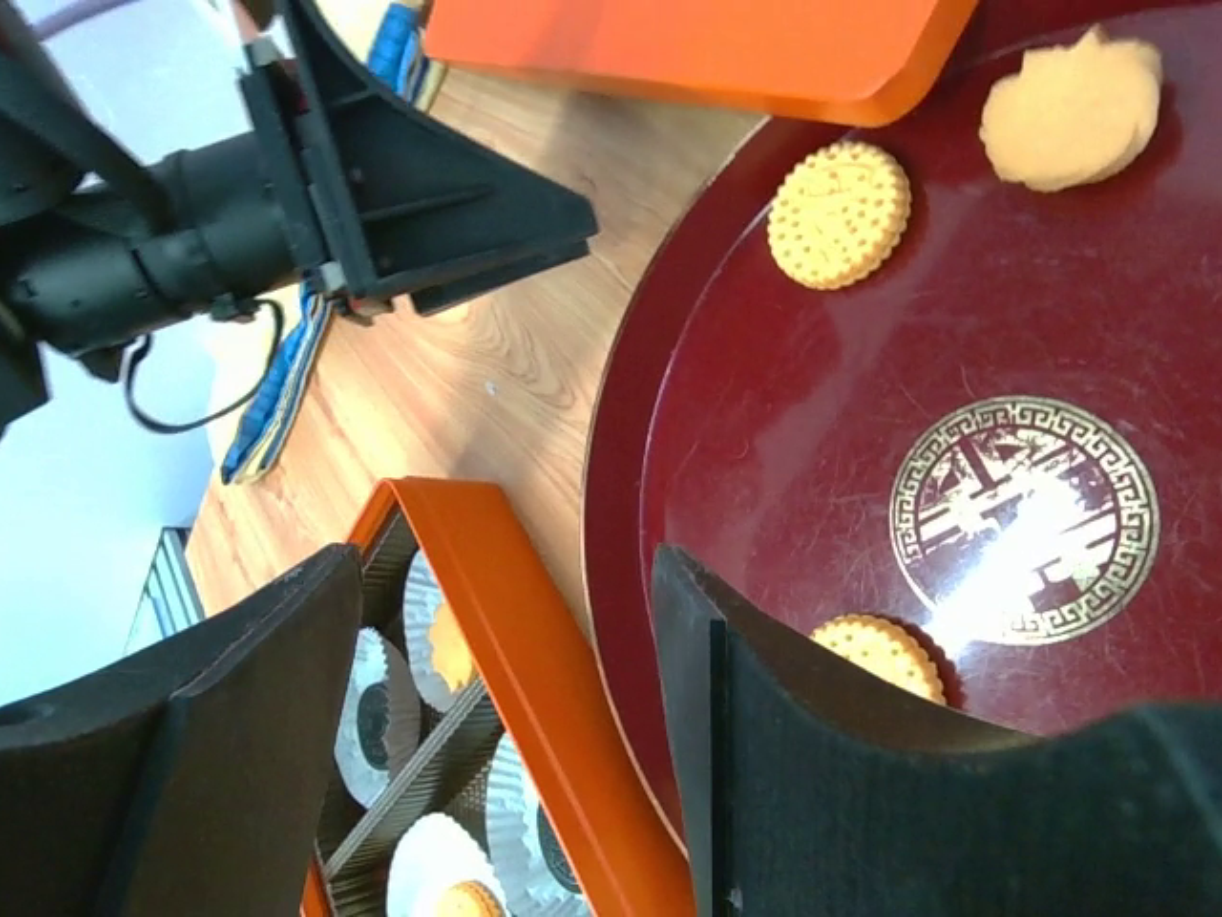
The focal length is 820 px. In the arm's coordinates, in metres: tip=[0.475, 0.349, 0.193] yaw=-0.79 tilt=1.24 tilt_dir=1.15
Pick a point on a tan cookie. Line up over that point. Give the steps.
Tan cookie: at (862, 639)
Going straight down, the gripper lands at: (892, 592)
Error right in the picture ≈ -0.006 m
Error up in the picture ≈ -0.014 m
Picture right, in the arm's axes = (cos(yaw), sin(yaw)) = (cos(-0.79), sin(-0.79)) = (0.704, -0.710)
Picture up, in the arm's axes = (-sin(yaw), cos(yaw)) = (0.710, 0.704)
Move = error right * picture right + error up * picture up = -0.006 * (0.704, -0.710) + (-0.014) * (0.710, 0.704) = (-0.014, -0.006) m
Target = tip + move = (0.475, 0.349) + (-0.014, -0.006) = (0.461, 0.343) m
Distance to move = sqrt((-0.014)^2 + (-0.006)^2) = 0.015 m
Lined up before moving (within 0.02 m)? 0.015 < 0.02, so yes
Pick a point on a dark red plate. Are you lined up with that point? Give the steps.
Dark red plate: at (1007, 447)
Going straight down, the gripper lands at: (892, 592)
Error right in the picture ≈ 0.039 m
Error up in the picture ≈ 0.039 m
Picture right, in the arm's axes = (cos(yaw), sin(yaw)) = (cos(-0.79), sin(-0.79)) = (0.704, -0.710)
Picture up, in the arm's axes = (-sin(yaw), cos(yaw)) = (0.710, 0.704)
Move = error right * picture right + error up * picture up = 0.039 * (0.704, -0.710) + 0.039 * (0.710, 0.704) = (0.055, 0.000) m
Target = tip + move = (0.475, 0.349) + (0.055, 0.000) = (0.530, 0.349) m
Distance to move = sqrt(0.055^2 + 0.000^2) = 0.055 m
Lined up (within 0.02 m)? 0.055 >= 0.02, so no
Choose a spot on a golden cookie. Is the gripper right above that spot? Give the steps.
Golden cookie: at (839, 211)
Going straight down, the gripper lands at: (892, 592)
Error right in the picture ≈ 0.003 m
Error up in the picture ≈ 0.122 m
Picture right, in the arm's axes = (cos(yaw), sin(yaw)) = (cos(-0.79), sin(-0.79)) = (0.704, -0.710)
Picture up, in the arm's axes = (-sin(yaw), cos(yaw)) = (0.710, 0.704)
Move = error right * picture right + error up * picture up = 0.003 * (0.704, -0.710) + 0.122 * (0.710, 0.704) = (0.089, 0.084) m
Target = tip + move = (0.475, 0.349) + (0.089, 0.084) = (0.564, 0.433) m
Distance to move = sqrt(0.089^2 + 0.084^2) = 0.122 m
Lined up (within 0.02 m)? 0.122 >= 0.02, so no
